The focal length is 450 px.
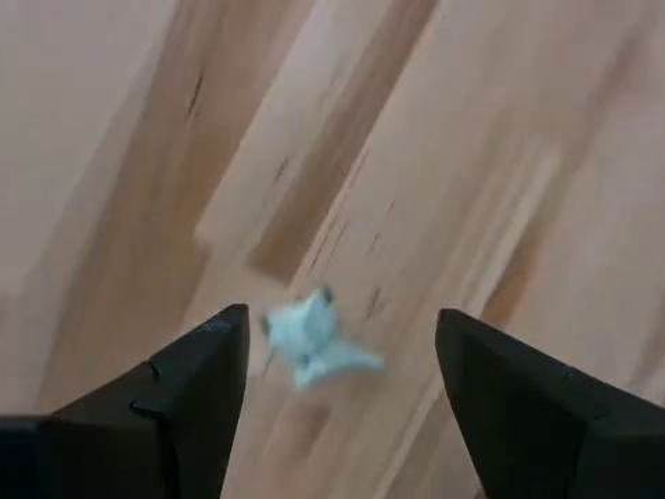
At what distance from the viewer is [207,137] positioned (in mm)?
175

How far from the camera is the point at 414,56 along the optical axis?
0.20 meters

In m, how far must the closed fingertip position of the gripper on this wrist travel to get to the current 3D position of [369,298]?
0.09

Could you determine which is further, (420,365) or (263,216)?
(420,365)

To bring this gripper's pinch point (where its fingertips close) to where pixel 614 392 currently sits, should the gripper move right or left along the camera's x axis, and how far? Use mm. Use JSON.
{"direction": "right", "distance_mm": 36}

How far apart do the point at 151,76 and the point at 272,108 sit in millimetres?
48

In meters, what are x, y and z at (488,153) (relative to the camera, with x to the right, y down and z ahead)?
(0.074, -0.046, 0.217)

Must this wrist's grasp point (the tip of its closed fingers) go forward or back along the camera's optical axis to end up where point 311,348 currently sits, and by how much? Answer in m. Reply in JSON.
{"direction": "forward", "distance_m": 0.083}

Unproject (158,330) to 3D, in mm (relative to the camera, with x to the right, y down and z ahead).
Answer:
(-69, 32, 174)

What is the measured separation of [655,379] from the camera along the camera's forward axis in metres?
0.26

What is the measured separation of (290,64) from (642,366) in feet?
0.82

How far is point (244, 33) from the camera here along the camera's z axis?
0.583 ft

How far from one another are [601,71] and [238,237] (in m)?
0.20

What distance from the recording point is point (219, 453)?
0.267ft

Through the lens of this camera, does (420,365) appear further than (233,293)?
Yes

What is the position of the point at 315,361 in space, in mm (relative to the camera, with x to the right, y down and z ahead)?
(-8, 48, 193)

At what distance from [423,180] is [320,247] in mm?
57

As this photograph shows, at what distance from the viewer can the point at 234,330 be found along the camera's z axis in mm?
90

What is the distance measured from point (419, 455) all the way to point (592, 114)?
0.631 ft

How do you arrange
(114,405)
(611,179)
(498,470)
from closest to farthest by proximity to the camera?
(114,405) < (498,470) < (611,179)

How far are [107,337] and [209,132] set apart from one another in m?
0.09

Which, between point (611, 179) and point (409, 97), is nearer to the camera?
point (409, 97)

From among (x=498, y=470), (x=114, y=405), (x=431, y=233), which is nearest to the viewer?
(x=114, y=405)

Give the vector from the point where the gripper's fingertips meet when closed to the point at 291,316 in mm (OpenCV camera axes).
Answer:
(-22, 9, 80)

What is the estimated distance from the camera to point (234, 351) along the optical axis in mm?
88

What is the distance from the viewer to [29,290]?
15.8cm

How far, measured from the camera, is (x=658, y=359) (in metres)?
0.26
